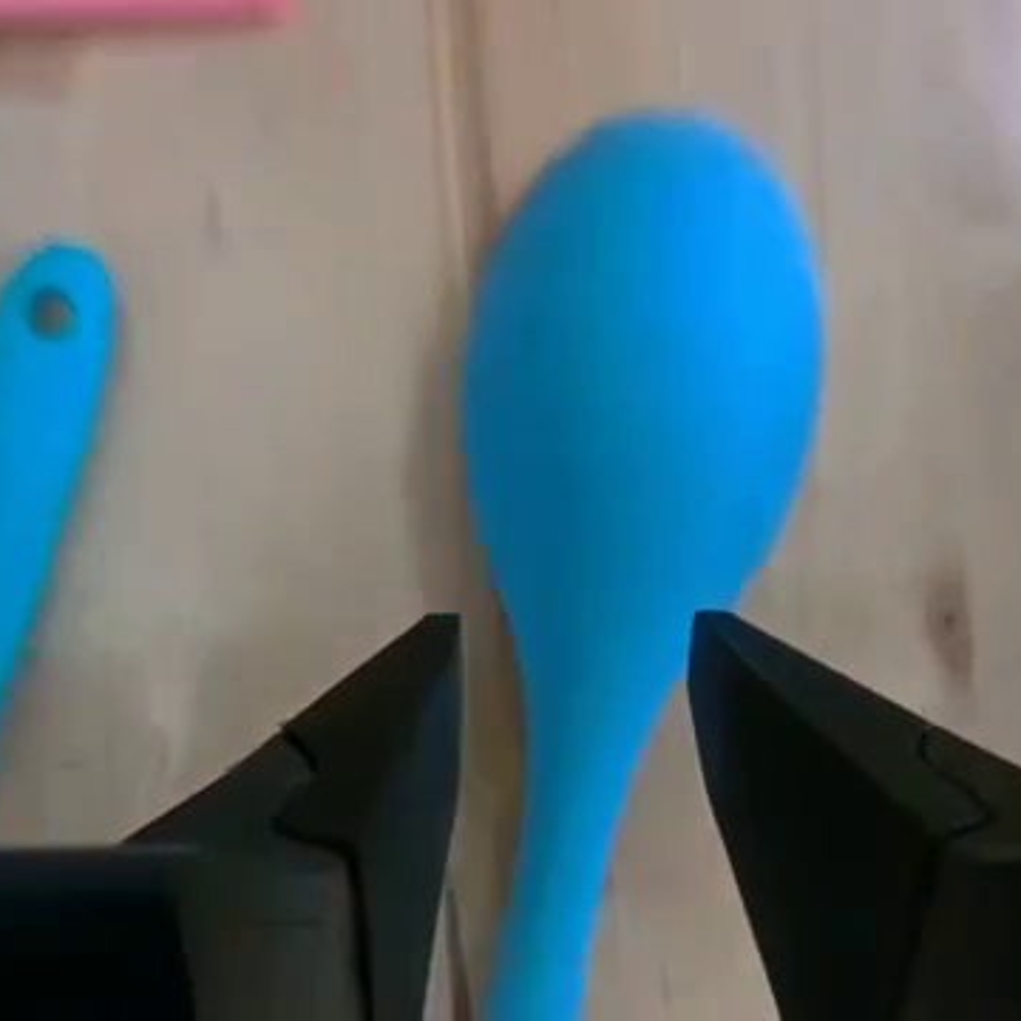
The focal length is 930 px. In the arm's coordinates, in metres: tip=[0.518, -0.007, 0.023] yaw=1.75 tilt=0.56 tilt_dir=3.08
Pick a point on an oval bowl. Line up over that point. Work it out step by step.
Oval bowl: at (633, 398)
Going straight down, the gripper lands at: (569, 667)
Gap right in the picture ≈ 0.009 m
Gap up in the picture ≈ 0.038 m
Picture right, in the arm's axes = (cos(yaw), sin(yaw)) = (cos(1.75), sin(1.75)) = (-0.178, 0.984)
Picture up, in the arm's axes = (-sin(yaw), cos(yaw)) = (-0.984, -0.178)
Move = gap right × picture right + gap up × picture up = 0.009 × (-0.178, 0.984) + 0.038 × (-0.984, -0.178) = (-0.039, 0.002) m
New position = tip + move = (0.518, -0.007) + (-0.039, 0.002) = (0.479, -0.005) m
Length of the move = √((-0.039)² + 0.002²) = 0.039 m
Lined up before moving (within 0.02 m)? 0.039 ≥ 0.02, so no
